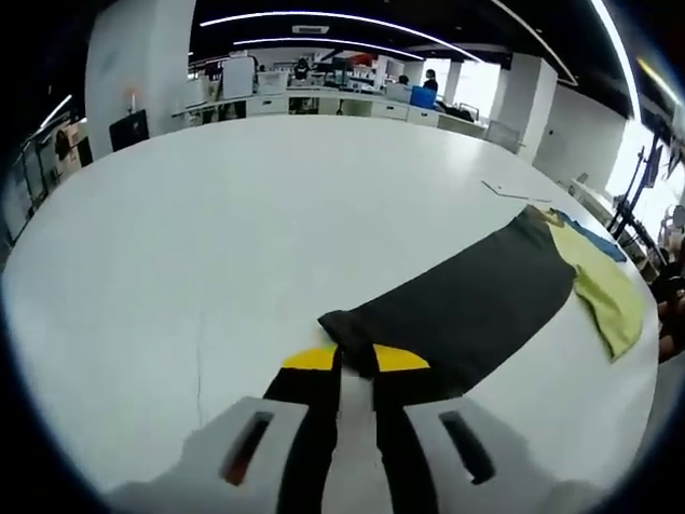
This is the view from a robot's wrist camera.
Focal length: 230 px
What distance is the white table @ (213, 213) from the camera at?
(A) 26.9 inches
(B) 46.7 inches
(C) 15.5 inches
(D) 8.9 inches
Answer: D
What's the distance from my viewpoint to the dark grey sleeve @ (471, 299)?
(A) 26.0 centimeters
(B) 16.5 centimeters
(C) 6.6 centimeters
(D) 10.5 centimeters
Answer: B
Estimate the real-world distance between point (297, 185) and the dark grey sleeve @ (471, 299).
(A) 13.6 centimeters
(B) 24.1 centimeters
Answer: B
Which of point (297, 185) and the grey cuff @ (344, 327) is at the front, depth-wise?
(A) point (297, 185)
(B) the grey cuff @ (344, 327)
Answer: B
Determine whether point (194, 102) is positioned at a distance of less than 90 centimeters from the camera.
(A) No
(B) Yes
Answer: A
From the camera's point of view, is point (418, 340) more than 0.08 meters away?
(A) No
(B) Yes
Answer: B
